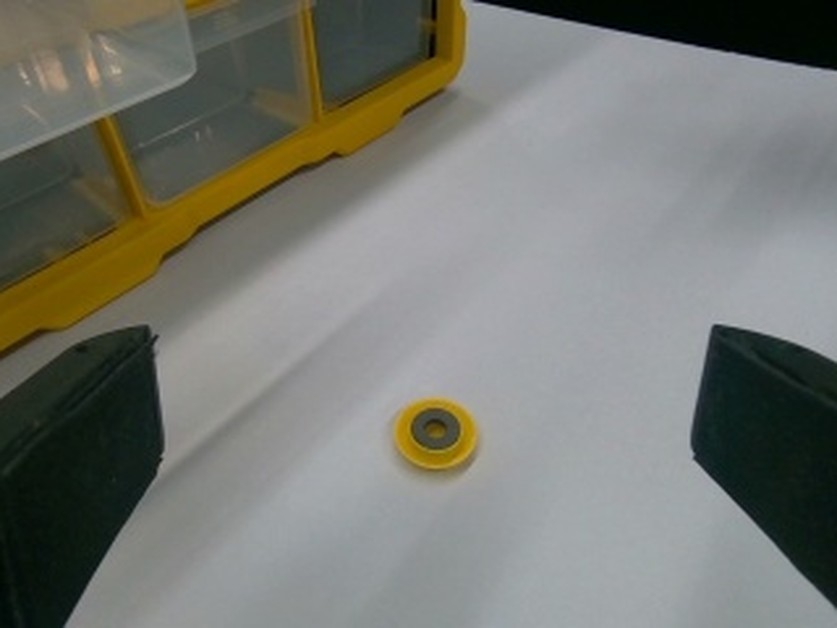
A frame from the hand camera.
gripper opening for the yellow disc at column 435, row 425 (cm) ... 2.9
